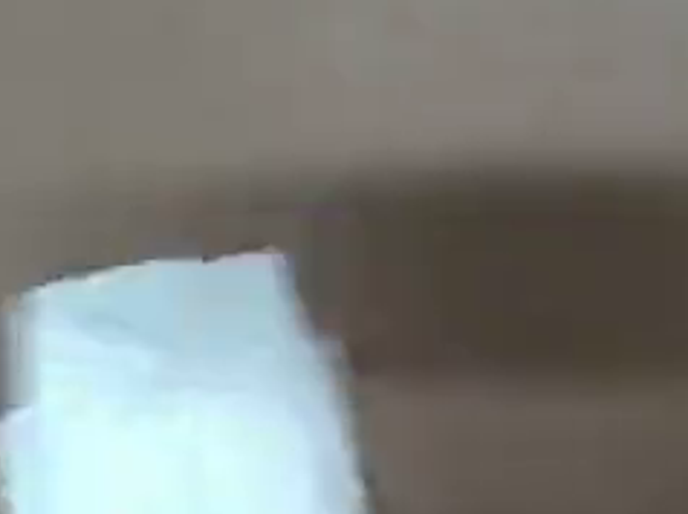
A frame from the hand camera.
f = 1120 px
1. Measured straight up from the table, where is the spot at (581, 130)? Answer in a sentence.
Measured up from the table, the spot at (581, 130) is at 0.0 cm.
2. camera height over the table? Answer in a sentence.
The camera is 15.7 cm above the table.
